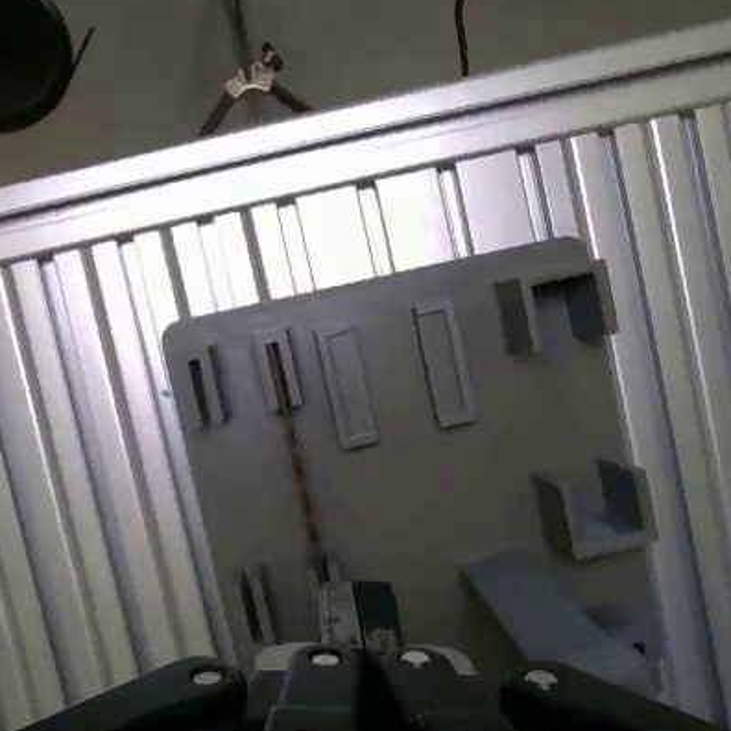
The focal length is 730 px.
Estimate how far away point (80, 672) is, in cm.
36.1
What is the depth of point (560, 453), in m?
0.349
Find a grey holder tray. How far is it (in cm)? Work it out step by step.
Pixel: (449, 388)
Edge pixels: (209, 538), (624, 459)
Apparent span = sqrt((624 - 209)**2 + (538 - 459)**2) = 422 px
Physical span ~ 20.3 cm
Depth = focal length * physical span / apparent span = 730 * 20.3 / 422 = 35.1 cm
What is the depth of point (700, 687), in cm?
36.3
